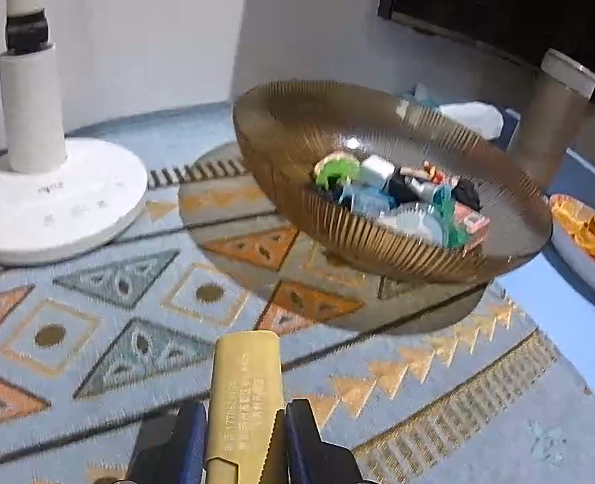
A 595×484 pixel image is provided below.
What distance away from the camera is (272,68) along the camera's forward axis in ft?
1.466

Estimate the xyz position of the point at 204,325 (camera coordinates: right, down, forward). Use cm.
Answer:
(-5.3, 4.8, 23.4)

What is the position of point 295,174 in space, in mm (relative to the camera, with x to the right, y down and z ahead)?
(-1, -62, 380)

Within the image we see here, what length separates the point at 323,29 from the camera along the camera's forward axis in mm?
444

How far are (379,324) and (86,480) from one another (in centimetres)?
19.6

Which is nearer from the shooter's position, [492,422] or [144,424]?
[144,424]

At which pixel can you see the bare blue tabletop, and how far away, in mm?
[588,340], 313 mm

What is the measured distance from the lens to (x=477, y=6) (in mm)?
391

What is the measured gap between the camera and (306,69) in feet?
1.541

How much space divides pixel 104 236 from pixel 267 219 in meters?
0.126

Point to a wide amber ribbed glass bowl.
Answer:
[316,203]

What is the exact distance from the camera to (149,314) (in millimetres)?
230

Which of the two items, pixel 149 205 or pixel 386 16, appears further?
pixel 386 16

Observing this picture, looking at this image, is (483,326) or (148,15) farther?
(148,15)

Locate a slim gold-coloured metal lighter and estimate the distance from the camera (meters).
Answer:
[244,435], 0.104 meters

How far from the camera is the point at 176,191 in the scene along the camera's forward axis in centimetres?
33.3

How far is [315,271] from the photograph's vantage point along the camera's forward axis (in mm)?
292

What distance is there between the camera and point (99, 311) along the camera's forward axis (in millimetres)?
222

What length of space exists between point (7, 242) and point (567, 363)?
425mm

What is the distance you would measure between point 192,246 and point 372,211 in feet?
0.441
